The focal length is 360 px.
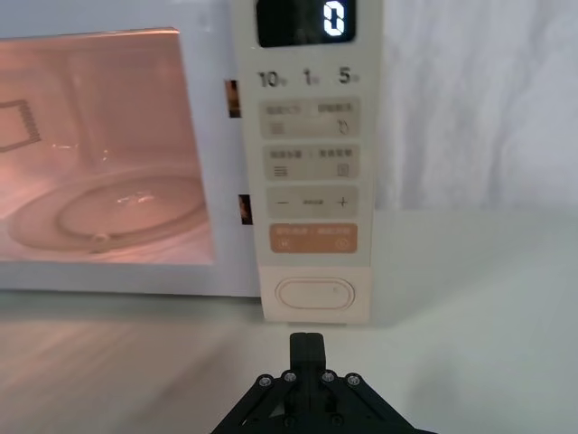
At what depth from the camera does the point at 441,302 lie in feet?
1.057

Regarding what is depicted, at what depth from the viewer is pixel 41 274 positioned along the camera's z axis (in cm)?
29.9

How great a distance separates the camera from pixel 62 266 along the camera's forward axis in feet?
0.957

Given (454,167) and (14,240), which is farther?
(454,167)

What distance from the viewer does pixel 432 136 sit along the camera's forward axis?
540 millimetres

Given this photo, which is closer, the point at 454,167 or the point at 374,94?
the point at 374,94

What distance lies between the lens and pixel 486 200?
0.565 meters

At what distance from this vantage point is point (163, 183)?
46.1 cm

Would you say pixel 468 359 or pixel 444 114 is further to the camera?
pixel 444 114

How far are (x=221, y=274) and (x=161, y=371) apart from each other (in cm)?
8.2

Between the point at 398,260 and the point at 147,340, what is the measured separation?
0.259 metres

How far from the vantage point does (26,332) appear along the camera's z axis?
0.294 m

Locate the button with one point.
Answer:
[313,294]

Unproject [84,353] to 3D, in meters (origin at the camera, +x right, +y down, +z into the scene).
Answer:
(-0.158, 0.104, 0.274)

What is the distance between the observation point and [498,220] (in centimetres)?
47.0

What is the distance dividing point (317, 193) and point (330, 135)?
0.128 feet

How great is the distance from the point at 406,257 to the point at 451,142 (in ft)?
0.807

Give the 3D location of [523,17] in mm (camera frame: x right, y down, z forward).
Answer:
(306, -262, 458)
